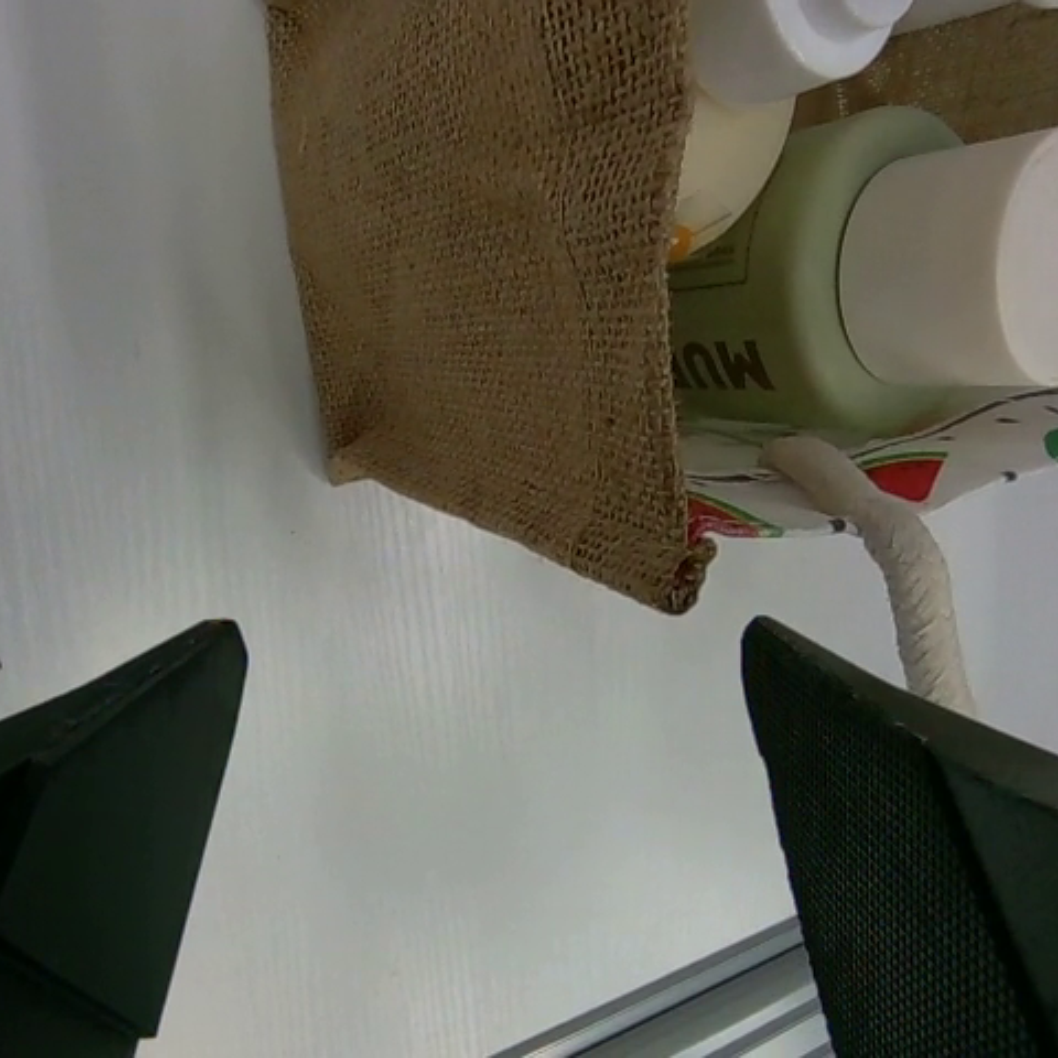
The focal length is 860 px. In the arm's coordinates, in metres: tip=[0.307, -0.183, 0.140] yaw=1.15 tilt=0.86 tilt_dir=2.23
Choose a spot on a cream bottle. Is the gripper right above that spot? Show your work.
Cream bottle: pixel (911, 265)
Going straight down, the gripper lands at: (288, 545)
Gap right in the image ≈ 0.082 m
Gap up in the image ≈ 0.066 m
Image right, in the arm's axes = (cos(yaw), sin(yaw)) = (cos(1.15), sin(1.15)) = (0.408, 0.913)
Image up, in the arm's axes = (-sin(yaw), cos(yaw)) = (-0.913, 0.408)
Move = gap right · image right + gap up · image up = 0.082 · (0.408, 0.913) + 0.066 · (-0.913, 0.408) = (-0.027, 0.102) m
Target = tip + move = (0.307, -0.183) + (-0.027, 0.102) = (0.280, -0.081) m
Distance to move = √((-0.027)² + 0.102²) = 0.106 m
Lined up (within 0.02 m)? 0.106 ≥ 0.02, so no
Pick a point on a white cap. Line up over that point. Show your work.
White cap: pixel (984, 254)
Going straight down, the gripper lands at: (288, 545)
Gap right in the image ≈ 0.083 m
Gap up in the image ≈ 0.066 m
Image right, in the arm's axes = (cos(yaw), sin(yaw)) = (cos(1.15), sin(1.15)) = (0.408, 0.913)
Image up, in the arm's axes = (-sin(yaw), cos(yaw)) = (-0.913, 0.408)
Move = gap right · image right + gap up · image up = 0.083 · (0.408, 0.913) + 0.066 · (-0.913, 0.408) = (-0.026, 0.103) m
Target = tip + move = (0.307, -0.183) + (-0.026, 0.103) = (0.281, -0.080) m
Distance to move = √((-0.026)² + 0.103²) = 0.106 m
Lined up to begin with (within 0.02 m)? 0.106 ≥ 0.02, so no
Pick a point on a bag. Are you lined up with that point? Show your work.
Bag: pixel (479, 153)
Going straight down, the gripper lands at: (288, 545)
Gap right in the image ≈ 0.008 m
Gap up in the image ≈ 0.086 m
Image right, in the arm's axes = (cos(yaw), sin(yaw)) = (cos(1.15), sin(1.15)) = (0.408, 0.913)
Image up, in the arm's axes = (-sin(yaw), cos(yaw)) = (-0.913, 0.408)
Move = gap right · image right + gap up · image up = 0.008 · (0.408, 0.913) + 0.086 · (-0.913, 0.408) = (-0.075, 0.042) m
Target = tip + move = (0.307, -0.183) + (-0.075, 0.042) = (0.232, -0.141) m
Distance to move = √((-0.075)² + 0.042²) = 0.086 m
Lined up (within 0.02 m)? 0.086 ≥ 0.02, so no
